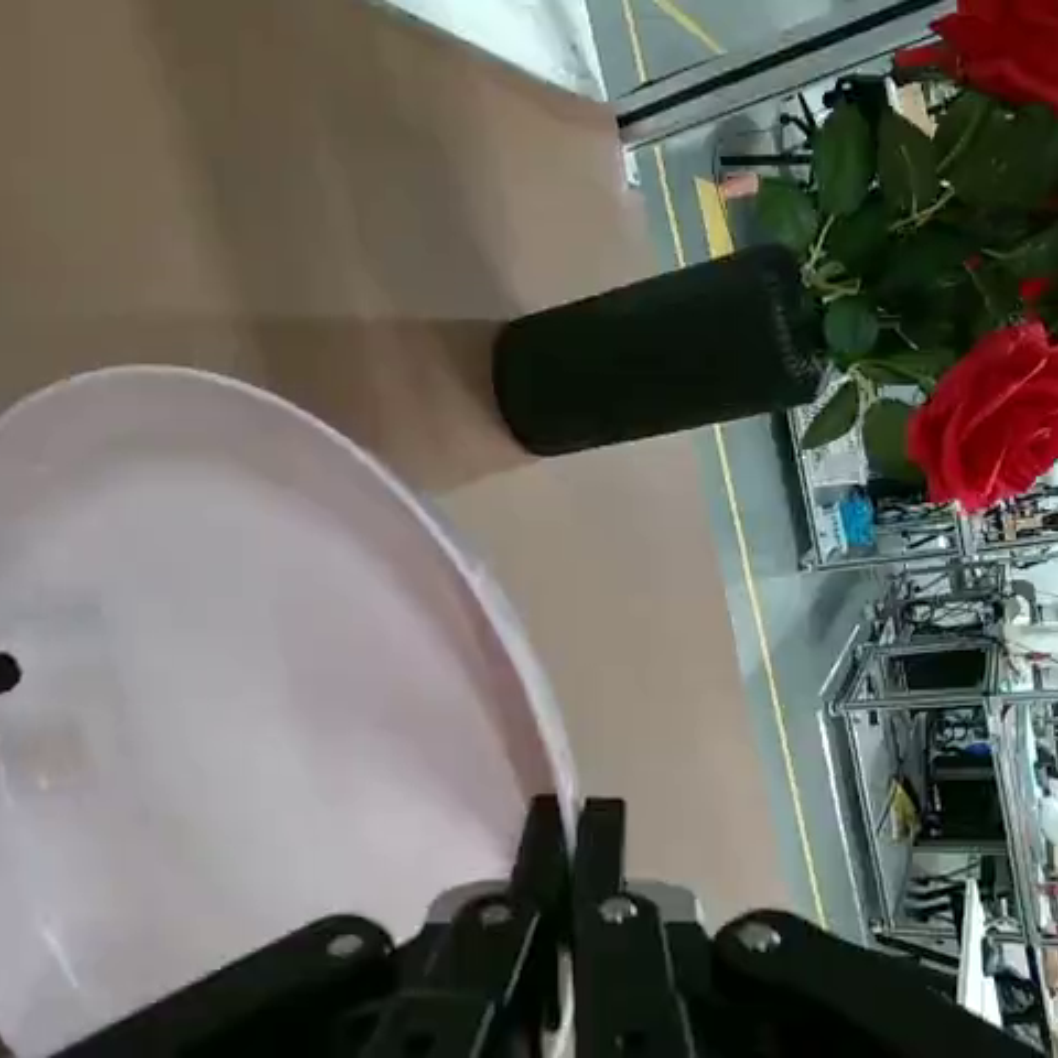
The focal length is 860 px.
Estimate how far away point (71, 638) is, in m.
0.19
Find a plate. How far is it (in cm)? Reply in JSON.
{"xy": [281, 717], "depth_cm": 18.4}
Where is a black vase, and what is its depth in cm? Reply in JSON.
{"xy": [706, 342], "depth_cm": 47.6}
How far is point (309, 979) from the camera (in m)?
0.10
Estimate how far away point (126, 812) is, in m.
0.20
